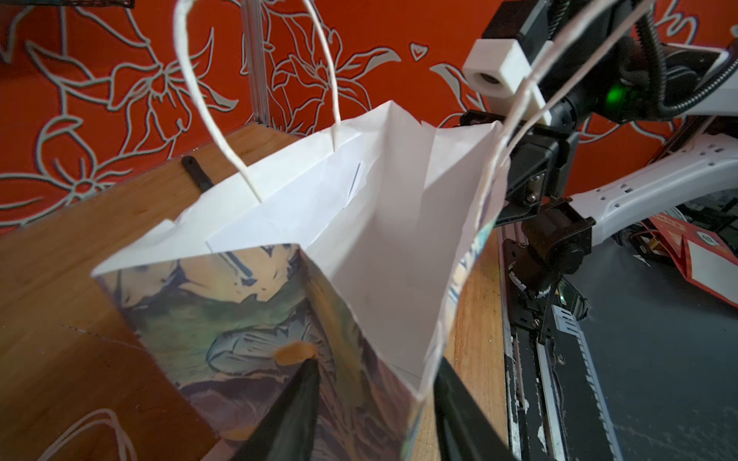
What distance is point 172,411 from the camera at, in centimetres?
25.5 cm

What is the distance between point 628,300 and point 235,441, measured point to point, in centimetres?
64.1 cm

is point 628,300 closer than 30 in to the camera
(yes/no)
Yes

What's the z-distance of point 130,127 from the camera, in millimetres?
499 mm

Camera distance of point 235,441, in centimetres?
12.9 cm

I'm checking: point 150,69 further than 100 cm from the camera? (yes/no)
No

